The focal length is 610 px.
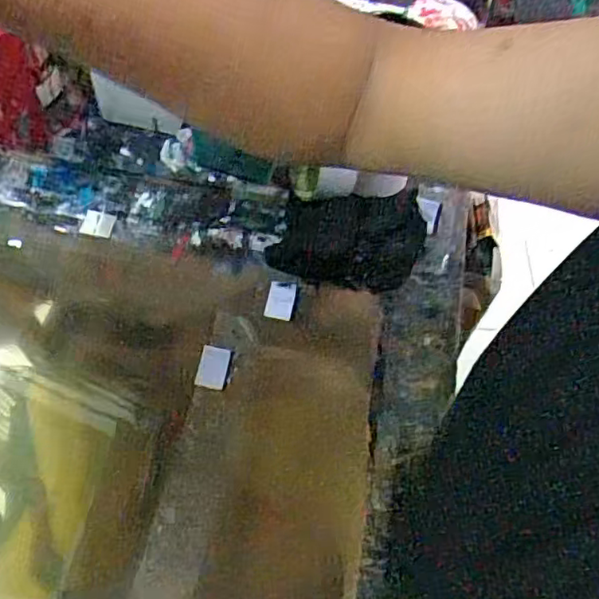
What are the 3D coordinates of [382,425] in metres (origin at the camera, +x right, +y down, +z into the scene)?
(0.077, 0.117, 0.562)

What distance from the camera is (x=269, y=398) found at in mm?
573

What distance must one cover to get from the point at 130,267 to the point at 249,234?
0.432 feet

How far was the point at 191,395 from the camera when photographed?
563 millimetres

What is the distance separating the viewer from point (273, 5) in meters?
0.399

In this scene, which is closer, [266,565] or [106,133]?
[266,565]

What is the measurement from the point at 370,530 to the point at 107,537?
0.219 m

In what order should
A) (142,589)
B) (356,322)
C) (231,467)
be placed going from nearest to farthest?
(142,589)
(231,467)
(356,322)

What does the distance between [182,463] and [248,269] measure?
0.697 feet

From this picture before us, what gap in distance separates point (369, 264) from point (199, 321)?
0.192 metres

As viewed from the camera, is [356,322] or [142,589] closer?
[142,589]

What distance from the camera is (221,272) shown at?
2.109 feet

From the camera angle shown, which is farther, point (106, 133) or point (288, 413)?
point (106, 133)

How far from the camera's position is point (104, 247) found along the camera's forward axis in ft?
2.124

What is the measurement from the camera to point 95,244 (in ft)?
2.128

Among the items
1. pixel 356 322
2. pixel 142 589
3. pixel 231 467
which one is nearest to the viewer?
pixel 142 589

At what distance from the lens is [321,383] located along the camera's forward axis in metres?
0.583

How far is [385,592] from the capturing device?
48.2 cm

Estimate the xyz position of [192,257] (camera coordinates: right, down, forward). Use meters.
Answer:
(-0.115, -0.045, 0.650)

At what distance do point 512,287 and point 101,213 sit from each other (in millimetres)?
531

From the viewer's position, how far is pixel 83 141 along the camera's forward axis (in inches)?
26.65

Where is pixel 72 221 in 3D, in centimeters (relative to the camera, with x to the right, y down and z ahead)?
(-24.8, -8.5, 66.1)

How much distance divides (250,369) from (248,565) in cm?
17.4
